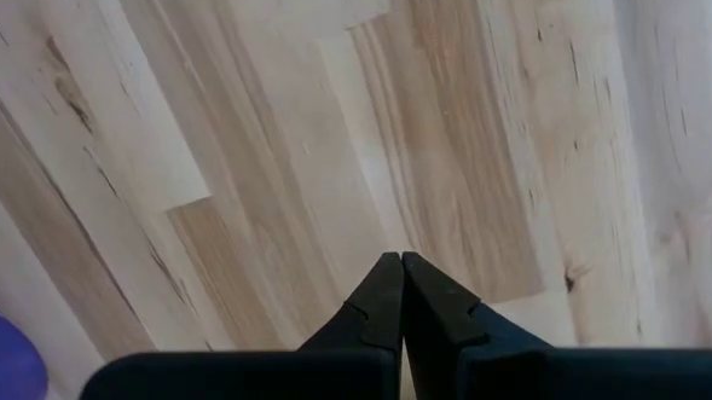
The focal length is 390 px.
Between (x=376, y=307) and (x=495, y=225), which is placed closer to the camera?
(x=376, y=307)

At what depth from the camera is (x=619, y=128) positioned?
0.623 ft

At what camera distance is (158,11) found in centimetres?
19.8

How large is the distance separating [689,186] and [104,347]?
372 millimetres

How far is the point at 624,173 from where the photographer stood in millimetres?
196

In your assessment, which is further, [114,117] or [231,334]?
[231,334]

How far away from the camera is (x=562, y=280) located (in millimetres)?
219

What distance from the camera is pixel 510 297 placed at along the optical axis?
22.6 cm

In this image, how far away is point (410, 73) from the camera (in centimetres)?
19.4

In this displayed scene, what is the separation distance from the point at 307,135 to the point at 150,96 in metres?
0.088

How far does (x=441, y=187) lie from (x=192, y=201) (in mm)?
143

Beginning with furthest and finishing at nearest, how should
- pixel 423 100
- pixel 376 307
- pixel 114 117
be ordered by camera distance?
pixel 114 117, pixel 423 100, pixel 376 307

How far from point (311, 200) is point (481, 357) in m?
0.174

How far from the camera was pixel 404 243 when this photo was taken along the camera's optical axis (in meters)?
0.223

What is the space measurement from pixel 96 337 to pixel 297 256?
0.533ft

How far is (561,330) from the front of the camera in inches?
9.02

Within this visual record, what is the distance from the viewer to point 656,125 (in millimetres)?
187

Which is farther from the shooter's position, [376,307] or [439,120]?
[439,120]

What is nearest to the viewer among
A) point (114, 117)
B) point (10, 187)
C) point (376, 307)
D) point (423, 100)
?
point (376, 307)

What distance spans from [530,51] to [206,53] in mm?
161

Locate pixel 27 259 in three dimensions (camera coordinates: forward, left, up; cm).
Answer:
(25.7, 21.4, -3.9)

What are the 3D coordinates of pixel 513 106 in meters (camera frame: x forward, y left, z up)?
(0.193, -0.078, 0.046)

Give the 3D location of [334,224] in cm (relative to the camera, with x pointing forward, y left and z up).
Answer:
(22.5, 1.2, -1.4)
